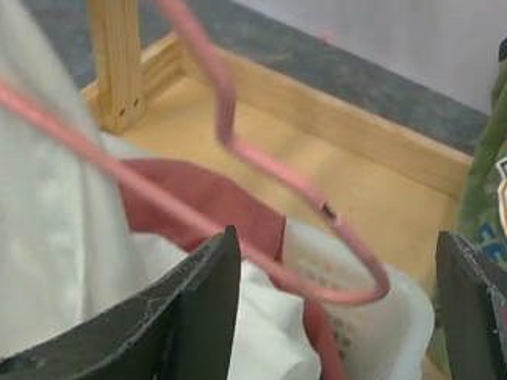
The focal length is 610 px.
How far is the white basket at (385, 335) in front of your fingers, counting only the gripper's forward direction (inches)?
4.1 in along the approach axis.
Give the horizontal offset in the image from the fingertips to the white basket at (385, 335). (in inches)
About 1.2 in to the right, I think.
